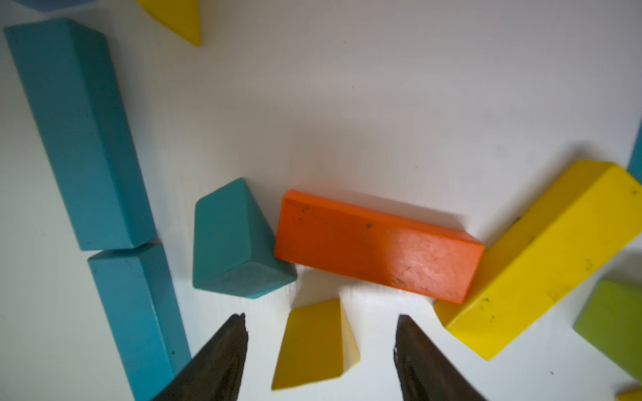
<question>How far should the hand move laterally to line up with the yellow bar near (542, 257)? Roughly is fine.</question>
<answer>9 cm to the right.</answer>
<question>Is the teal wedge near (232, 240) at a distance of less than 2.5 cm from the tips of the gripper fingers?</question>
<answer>Nope.</answer>
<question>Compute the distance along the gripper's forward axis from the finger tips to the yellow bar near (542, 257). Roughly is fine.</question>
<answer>About 1 cm.</answer>
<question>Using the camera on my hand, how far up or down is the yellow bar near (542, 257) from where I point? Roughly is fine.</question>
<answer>3 cm up.</answer>
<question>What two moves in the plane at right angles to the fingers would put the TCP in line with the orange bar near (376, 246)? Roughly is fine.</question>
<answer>2 cm to the right, then 3 cm up.</answer>
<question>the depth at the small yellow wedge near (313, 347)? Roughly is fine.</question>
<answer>About 9 cm.</answer>
